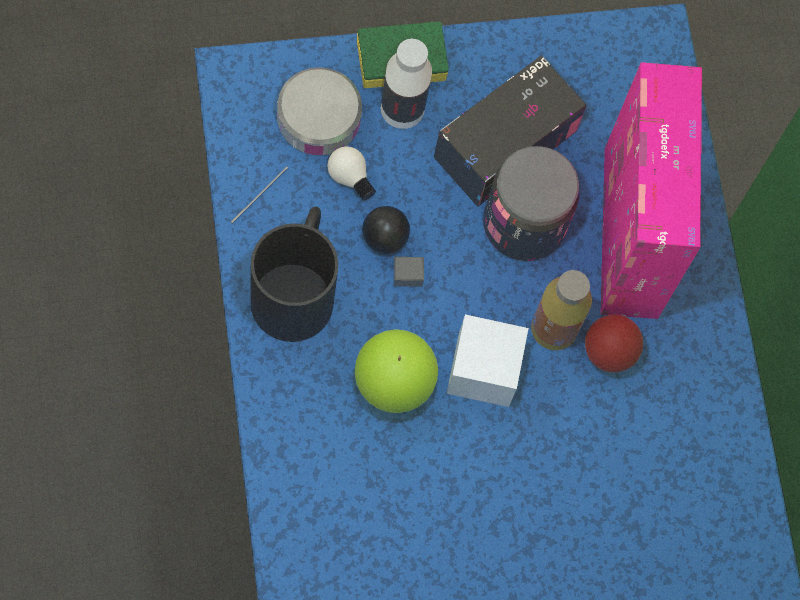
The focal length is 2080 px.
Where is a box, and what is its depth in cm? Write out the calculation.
Pixel: (508, 126)
Opposite edges: (450, 175), (568, 85)
Size in pixels = sqrt((568 - 450)^2 + (175 - 85)^2) = 148 px
Actual size: about 14.9 cm
Distance from the camera = focal length * actual size / size in pixels = 2080 * 14.9 / 148 = 209.4 cm
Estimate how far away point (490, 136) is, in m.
2.048
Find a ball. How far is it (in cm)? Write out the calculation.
Pixel: (614, 343)
Opposite edges: (585, 343), (642, 343)
Size in pixels = 642 - 585 = 57 px
Actual size: about 5.5 cm
Distance from the camera = focal length * actual size / size in pixels = 2080 * 5.5 / 57 = 200.7 cm
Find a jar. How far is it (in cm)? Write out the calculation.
Pixel: (531, 203)
Opposite edges: (491, 186), (570, 219)
Size in pixels = sqrt((570 - 491)^2 + (219 - 186)^2) = 86 px
Actual size: about 8.3 cm
Distance from the camera = focal length * actual size / size in pixels = 2080 * 8.3 / 86 = 200.7 cm
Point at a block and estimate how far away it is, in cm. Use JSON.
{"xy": [408, 271], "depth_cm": 204.6}
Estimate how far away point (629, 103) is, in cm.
198.3
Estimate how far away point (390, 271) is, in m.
2.067
